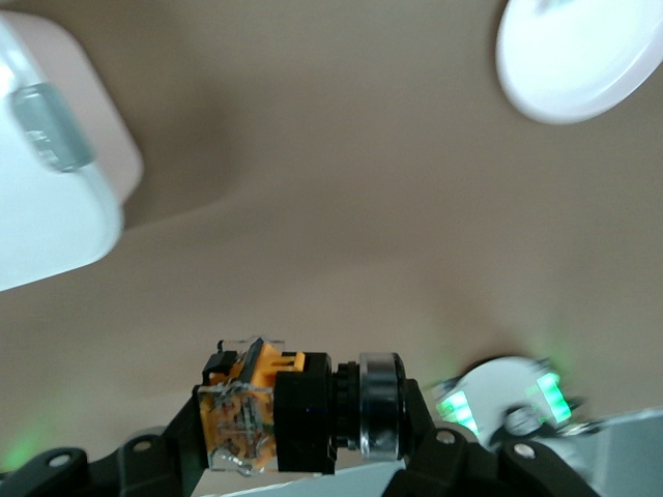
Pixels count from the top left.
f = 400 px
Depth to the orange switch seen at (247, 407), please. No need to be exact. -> 123 mm
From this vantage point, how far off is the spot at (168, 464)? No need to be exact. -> 102 mm
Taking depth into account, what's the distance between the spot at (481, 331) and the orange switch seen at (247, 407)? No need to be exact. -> 585 mm
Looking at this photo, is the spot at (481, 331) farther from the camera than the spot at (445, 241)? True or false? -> true
